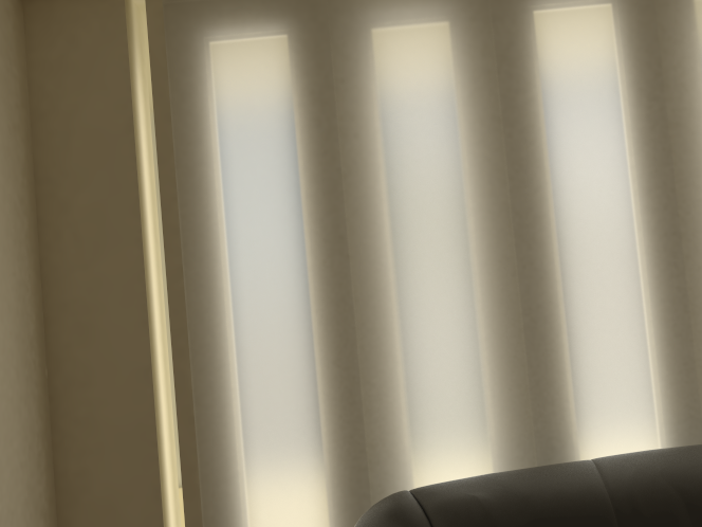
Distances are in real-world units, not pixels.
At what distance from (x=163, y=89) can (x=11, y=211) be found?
641 mm

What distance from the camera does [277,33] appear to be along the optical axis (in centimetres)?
319

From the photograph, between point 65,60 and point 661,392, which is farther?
point 65,60

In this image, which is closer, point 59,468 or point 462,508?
point 462,508

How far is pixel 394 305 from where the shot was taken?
309cm

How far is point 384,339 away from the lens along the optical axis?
3.08 m

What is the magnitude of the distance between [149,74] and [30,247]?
4.45ft

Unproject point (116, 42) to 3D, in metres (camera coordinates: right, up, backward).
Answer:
(-0.79, 0.75, -3.24)

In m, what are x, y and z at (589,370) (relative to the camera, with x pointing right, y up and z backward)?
(0.78, -0.35, -3.03)

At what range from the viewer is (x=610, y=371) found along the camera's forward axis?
9.92 feet

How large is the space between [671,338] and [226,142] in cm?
161

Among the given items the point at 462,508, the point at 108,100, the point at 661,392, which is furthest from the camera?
the point at 108,100

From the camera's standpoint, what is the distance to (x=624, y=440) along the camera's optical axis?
3.00m

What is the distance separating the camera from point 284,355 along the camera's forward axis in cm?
310

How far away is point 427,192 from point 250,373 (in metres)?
0.84

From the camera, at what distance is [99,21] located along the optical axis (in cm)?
325

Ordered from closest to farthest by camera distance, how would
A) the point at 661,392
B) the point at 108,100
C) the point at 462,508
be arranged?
the point at 462,508 → the point at 661,392 → the point at 108,100

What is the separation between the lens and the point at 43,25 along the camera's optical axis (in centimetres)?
326

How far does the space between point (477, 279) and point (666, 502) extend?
0.92 m

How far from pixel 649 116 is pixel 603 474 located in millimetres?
1196

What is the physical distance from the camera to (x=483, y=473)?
9.92ft

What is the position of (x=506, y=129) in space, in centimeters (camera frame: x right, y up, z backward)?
(52, 45, -311)

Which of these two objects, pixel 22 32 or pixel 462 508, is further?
pixel 22 32
